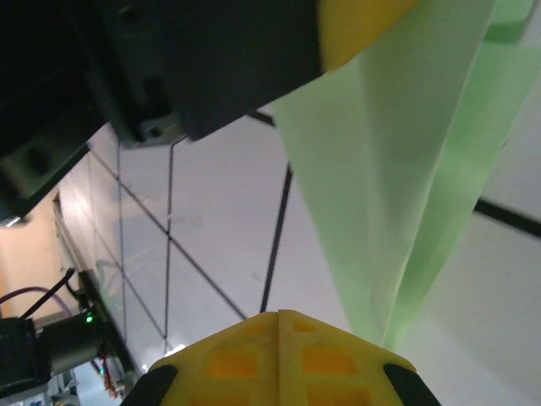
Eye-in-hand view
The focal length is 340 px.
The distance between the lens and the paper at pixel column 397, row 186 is 95 millimeters.
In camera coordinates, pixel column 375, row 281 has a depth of 106 millimeters.
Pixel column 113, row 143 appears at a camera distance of 287 millimeters.
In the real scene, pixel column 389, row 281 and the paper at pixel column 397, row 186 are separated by 30 millimeters, point to point.
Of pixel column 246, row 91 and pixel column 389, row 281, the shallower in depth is pixel column 246, row 91.
